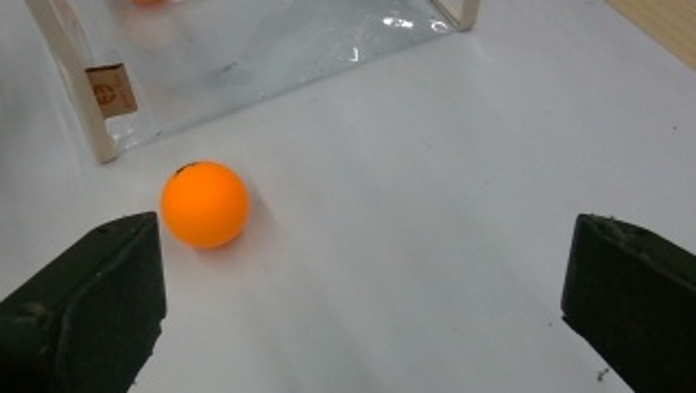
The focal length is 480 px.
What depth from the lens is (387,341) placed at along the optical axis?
0.684 ft

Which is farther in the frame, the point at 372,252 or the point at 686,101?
the point at 686,101

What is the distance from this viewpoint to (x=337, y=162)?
25.9 centimetres

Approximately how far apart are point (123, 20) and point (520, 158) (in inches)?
10.55

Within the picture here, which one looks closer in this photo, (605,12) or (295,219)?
(295,219)

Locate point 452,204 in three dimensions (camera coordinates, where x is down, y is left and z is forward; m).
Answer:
(0.004, -0.054, 0.249)

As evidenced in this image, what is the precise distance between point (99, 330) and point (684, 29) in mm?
438

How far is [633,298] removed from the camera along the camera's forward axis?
0.079 m

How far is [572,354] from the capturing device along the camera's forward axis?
0.211 metres

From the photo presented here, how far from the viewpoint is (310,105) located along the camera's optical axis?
0.919 feet

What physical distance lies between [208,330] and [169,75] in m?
0.165

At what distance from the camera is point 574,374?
206 mm

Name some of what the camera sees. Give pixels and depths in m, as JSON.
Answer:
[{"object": "orange ball", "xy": [204, 206], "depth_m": 0.200}]

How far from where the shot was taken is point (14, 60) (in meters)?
0.287

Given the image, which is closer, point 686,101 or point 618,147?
point 618,147

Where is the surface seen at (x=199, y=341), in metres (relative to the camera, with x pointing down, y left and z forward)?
(0.064, 0.065, 0.203)

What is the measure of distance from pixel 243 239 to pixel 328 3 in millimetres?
189

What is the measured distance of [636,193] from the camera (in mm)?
260
